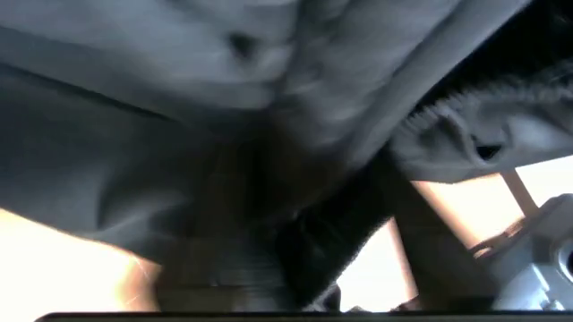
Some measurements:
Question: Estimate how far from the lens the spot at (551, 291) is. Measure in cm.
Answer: 34.6 cm.

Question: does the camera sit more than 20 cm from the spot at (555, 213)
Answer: Yes.

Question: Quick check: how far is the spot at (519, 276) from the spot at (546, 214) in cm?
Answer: 8.9 cm.

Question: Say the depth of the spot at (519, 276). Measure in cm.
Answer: 34.6 cm.

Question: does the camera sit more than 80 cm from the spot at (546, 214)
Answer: No.

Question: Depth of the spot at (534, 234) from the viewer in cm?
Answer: 35.5 cm.

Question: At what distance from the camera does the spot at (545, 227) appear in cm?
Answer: 35.7 cm.

